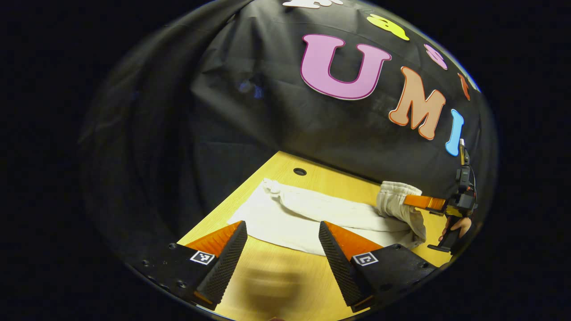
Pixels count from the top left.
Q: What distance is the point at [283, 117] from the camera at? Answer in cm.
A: approx. 54.4cm
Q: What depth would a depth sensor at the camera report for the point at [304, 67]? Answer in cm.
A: approx. 39.3cm
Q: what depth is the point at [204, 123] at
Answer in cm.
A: approx. 52.6cm
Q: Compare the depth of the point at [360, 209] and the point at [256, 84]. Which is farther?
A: the point at [256, 84]
